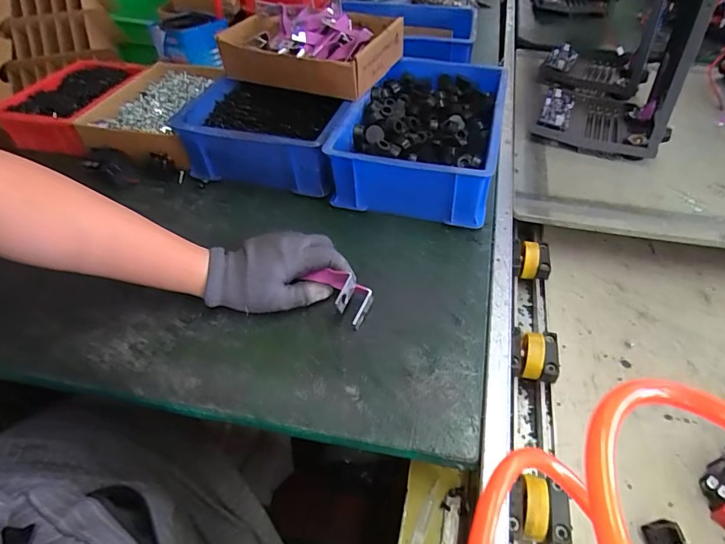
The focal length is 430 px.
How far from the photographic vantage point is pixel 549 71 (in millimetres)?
808

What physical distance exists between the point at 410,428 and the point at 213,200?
395 millimetres

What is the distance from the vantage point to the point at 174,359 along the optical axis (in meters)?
0.415

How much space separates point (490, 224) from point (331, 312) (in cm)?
22.3

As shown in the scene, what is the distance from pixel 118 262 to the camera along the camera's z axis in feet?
1.319

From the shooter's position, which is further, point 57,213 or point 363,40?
point 363,40

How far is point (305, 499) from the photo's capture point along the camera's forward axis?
0.877 m

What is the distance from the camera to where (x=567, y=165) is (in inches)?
24.94

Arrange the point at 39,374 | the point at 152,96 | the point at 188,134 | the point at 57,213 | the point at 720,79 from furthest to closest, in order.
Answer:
the point at 720,79
the point at 152,96
the point at 188,134
the point at 39,374
the point at 57,213

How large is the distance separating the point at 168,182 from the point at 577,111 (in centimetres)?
65.7

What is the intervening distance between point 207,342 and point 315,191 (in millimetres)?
238

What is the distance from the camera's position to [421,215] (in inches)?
20.66

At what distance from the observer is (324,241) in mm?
451

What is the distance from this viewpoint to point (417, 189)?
1.618 ft

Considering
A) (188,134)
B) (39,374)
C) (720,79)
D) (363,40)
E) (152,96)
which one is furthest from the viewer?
(720,79)

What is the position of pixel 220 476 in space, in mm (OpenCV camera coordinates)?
(-158, 231, 506)

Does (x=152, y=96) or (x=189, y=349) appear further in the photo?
(x=152, y=96)

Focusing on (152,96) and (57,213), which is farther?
(152,96)

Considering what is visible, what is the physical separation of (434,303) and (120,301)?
32.1 centimetres

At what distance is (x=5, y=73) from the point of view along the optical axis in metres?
0.887

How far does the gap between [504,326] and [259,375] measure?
23.8 centimetres

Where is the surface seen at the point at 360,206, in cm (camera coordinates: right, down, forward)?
(-0.1, -8.1, 54.0)

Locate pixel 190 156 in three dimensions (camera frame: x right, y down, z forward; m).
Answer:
(-0.224, -0.153, 0.597)
